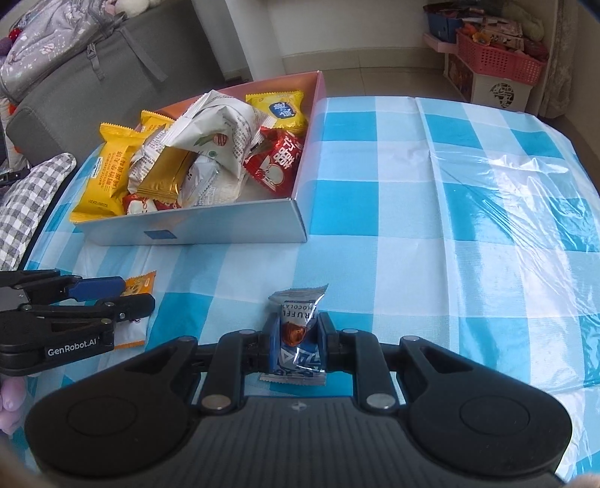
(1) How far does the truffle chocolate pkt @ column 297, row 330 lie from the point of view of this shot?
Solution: 132 millimetres
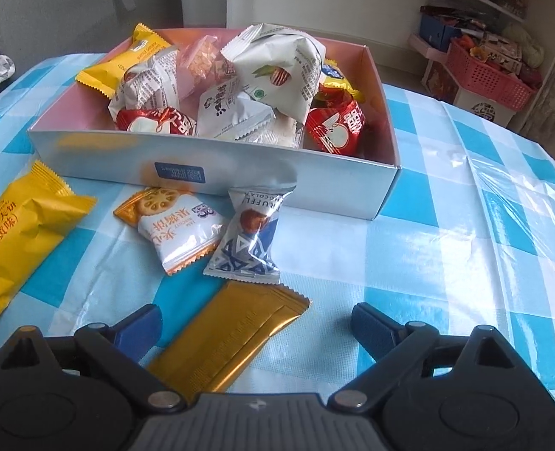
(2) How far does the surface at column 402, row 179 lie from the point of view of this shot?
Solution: 225 millimetres
